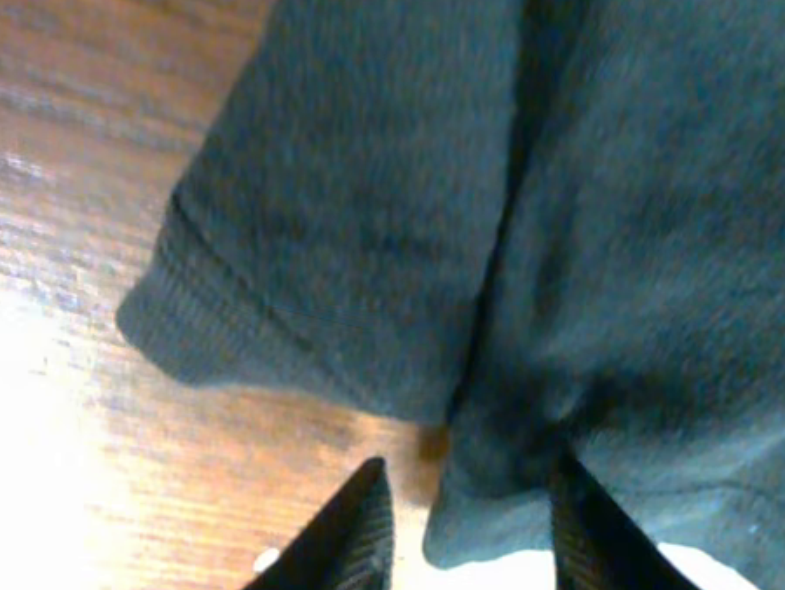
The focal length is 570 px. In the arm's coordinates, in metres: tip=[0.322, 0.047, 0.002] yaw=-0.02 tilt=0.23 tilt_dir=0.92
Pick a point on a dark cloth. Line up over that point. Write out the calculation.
Dark cloth: pixel (604, 213)
Where the gripper would land: (471, 486)
Gap right in the image ≈ 0.019 m
Gap up in the image ≈ 0.046 m
Image right, in the arm's axes = (cos(yaw), sin(yaw)) = (cos(-0.02), sin(-0.02)) = (1.000, -0.020)
Image up, in the arm's axes = (-sin(yaw), cos(yaw)) = (0.020, 1.000)
Move = gap right · image right + gap up · image up = 0.019 · (1.000, -0.020) + 0.046 · (0.020, 1.000) = (0.020, 0.046) m
New position = tip + move = (0.322, 0.047) + (0.020, 0.046) = (0.342, 0.093) m
Length of the move = √(0.020² + 0.046²) = 0.050 m
Lined up before the move (within 0.02 m)? 0.050 ≥ 0.02, so no
